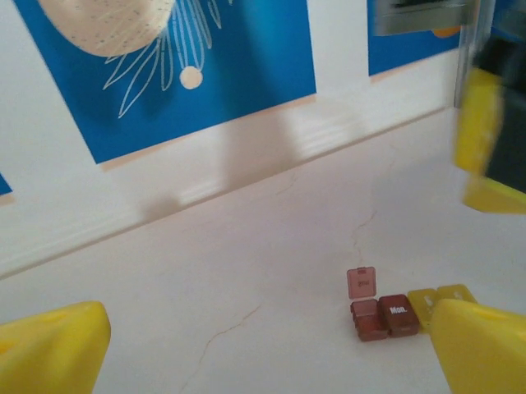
Query: If this photo were flipped vertically, top to bottom, would the pale round blob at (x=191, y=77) be on the right or left side of the lid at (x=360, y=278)?
a. left
b. right
Result: a
Query: Reading the picture upward from its lower edge, which comes last, the lid or the pale round blob?
a. the lid
b. the pale round blob
Result: b
Query: Would pulling the lid to the left bring it closer to the centre of the photo?
a. yes
b. no
Result: a
Query: After mirroring the image left-to-right, which would appear higher, the lid or the pale round blob?
a. the pale round blob
b. the lid
Result: a
